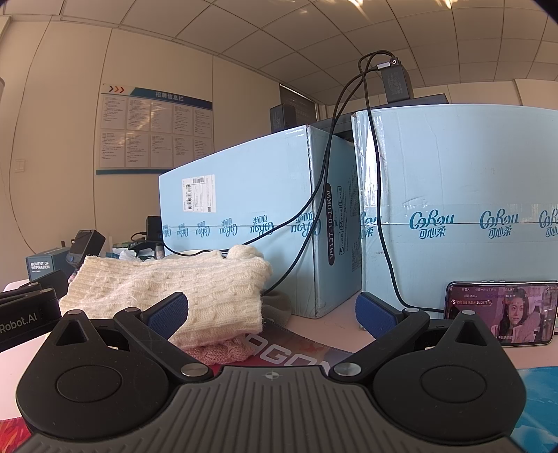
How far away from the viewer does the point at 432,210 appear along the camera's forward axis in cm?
25.0

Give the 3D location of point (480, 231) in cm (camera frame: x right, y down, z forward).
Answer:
(23.5, -0.1, 22.1)

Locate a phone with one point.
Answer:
(500,319)

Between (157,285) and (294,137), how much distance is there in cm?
26.4

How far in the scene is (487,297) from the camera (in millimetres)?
208

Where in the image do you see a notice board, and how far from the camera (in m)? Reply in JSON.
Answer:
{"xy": [153, 128], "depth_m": 1.974}

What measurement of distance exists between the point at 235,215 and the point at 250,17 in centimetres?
237.0

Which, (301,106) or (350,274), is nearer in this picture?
(350,274)

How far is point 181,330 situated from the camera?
0.205 m

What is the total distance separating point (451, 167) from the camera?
23.2 centimetres

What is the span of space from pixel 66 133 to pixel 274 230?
197.3 centimetres

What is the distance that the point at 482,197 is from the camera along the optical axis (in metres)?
0.216

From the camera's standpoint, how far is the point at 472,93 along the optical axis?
2.553 m

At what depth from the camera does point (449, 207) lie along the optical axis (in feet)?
0.786

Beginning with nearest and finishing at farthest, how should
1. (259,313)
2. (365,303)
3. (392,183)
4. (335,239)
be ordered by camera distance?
(365,303) → (259,313) → (392,183) → (335,239)

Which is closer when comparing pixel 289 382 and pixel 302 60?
pixel 289 382

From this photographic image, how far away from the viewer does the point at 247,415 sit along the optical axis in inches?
1.65

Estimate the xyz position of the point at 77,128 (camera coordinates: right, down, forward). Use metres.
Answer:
(-1.454, -0.787, 1.460)

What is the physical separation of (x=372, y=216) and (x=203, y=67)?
279.9 cm
